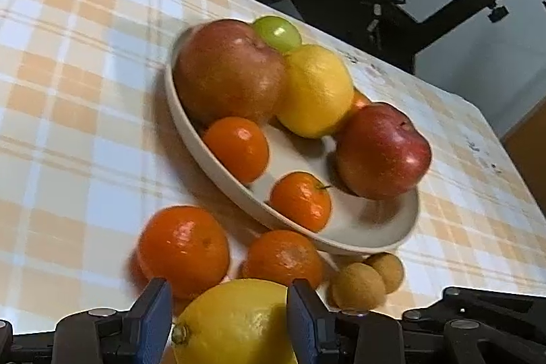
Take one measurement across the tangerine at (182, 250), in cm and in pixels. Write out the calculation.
Physical span: about 3.8 cm
Endpoints: (144, 273), (222, 227)
Span in the image = sqrt((222 - 144)^2 + (273 - 227)^2) = 91 px
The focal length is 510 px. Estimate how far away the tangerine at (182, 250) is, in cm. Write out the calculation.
Depth = focal length * physical span / span in the image = 510 * 3.8 / 91 = 21.3 cm
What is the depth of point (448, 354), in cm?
8.8
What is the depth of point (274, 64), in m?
0.274
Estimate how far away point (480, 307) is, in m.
0.189
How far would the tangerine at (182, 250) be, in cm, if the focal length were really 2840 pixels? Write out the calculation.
Depth = focal length * physical span / span in the image = 2840 * 3.8 / 91 = 118.6 cm
